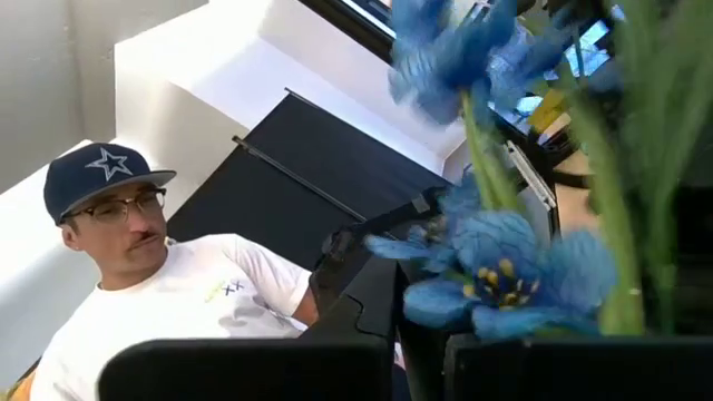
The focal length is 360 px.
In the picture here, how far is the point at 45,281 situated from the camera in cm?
249.3

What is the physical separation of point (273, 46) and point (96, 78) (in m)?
1.48

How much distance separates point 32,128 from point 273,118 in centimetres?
172.3

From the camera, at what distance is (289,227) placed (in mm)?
2187

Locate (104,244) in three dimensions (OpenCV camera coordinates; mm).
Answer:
(-442, 75, 610)

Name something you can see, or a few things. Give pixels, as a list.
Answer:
- stem (607, 223)

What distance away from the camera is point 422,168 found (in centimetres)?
325.2

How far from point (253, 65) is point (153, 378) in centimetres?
345.5

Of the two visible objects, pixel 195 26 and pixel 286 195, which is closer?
pixel 286 195

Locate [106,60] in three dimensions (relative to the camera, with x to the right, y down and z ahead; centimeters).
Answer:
(-196.4, -107.1, 273.2)

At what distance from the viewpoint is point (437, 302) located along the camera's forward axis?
70mm

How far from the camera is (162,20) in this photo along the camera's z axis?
2.94m

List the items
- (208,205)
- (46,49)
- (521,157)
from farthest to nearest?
(46,49)
(208,205)
(521,157)

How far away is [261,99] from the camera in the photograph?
297.0 centimetres

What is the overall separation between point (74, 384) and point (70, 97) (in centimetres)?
297.5

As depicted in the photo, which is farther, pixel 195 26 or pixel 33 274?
pixel 195 26

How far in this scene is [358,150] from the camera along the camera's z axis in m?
2.92

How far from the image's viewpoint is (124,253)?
0.61m
